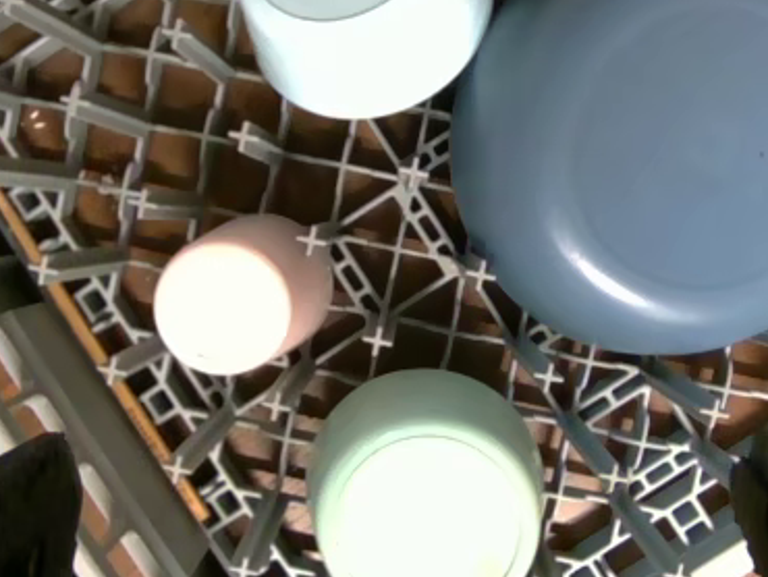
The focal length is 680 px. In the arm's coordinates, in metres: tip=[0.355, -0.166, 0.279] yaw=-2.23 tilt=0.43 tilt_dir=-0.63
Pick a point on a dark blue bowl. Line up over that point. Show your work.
Dark blue bowl: pixel (673, 117)
Spot straight below the gripper: (404, 308)
Gap right in the image ≈ 0.108 m
Gap up in the image ≈ 0.088 m
Image right, in the arm's axes = (cos(yaw), sin(yaw)) = (cos(-2.23), sin(-2.23)) = (-0.612, -0.790)
Image up, in the arm's axes = (-sin(yaw), cos(yaw)) = (0.790, -0.612)
Move = gap right × image right + gap up × image up = 0.108 × (-0.612, -0.790) + 0.088 × (0.790, -0.612) = (0.003, -0.139) m
Goal = tip + move = (0.355, -0.166) + (0.003, -0.139) = (0.358, -0.305) m
Distance to move = √(0.003² + (-0.139)²) = 0.139 m
Lined up already (within 0.02 m)? 0.139 ≥ 0.02, so no
